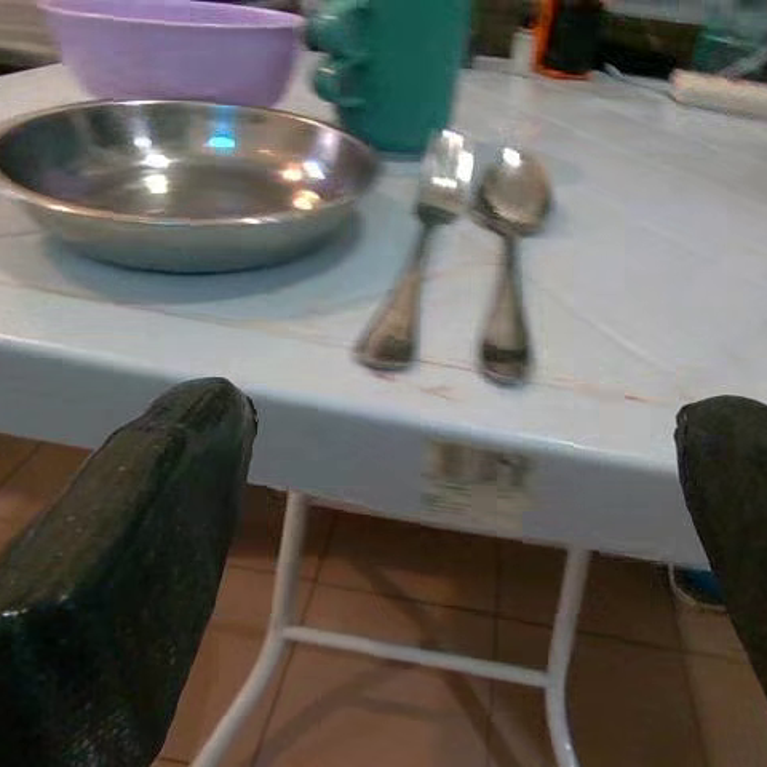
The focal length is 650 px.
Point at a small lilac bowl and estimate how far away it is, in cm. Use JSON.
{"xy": [130, 48], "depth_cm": 32.3}
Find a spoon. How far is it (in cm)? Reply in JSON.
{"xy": [385, 347], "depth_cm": 21.8}
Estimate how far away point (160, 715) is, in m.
0.069
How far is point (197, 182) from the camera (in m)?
0.316
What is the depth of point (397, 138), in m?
0.391
